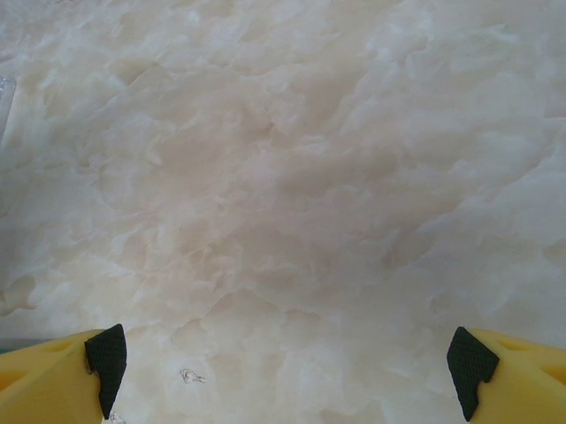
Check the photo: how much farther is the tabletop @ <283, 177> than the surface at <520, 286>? 5.7 cm.
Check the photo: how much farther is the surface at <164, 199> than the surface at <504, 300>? 8.1 cm.
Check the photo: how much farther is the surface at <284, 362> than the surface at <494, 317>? 2.3 cm.
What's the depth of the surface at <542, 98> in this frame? 17.6 cm.
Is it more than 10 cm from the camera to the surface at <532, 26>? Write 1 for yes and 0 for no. 1
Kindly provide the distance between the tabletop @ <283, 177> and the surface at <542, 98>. 14.2 cm.
